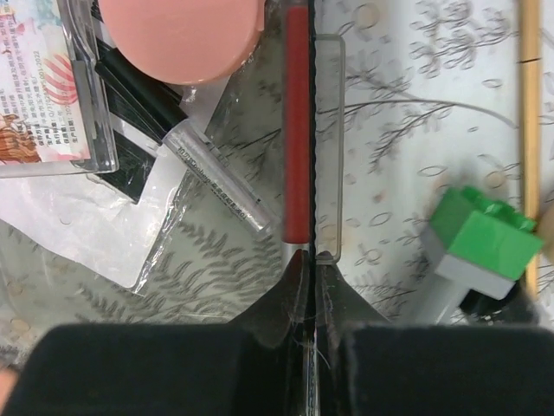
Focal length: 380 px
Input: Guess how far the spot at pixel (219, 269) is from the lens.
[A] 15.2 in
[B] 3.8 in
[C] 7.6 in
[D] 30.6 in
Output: [C] 7.6 in
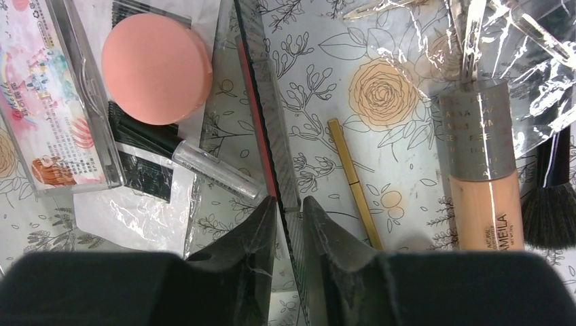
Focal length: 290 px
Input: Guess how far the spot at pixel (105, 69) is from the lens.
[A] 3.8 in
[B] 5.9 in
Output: [B] 5.9 in
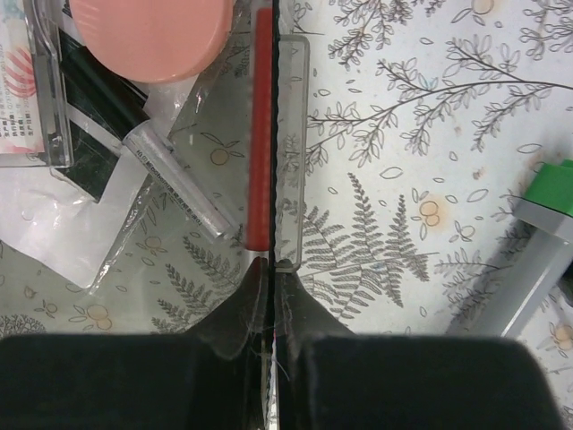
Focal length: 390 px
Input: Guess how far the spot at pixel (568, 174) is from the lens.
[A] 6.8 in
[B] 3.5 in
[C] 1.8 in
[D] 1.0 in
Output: [A] 6.8 in
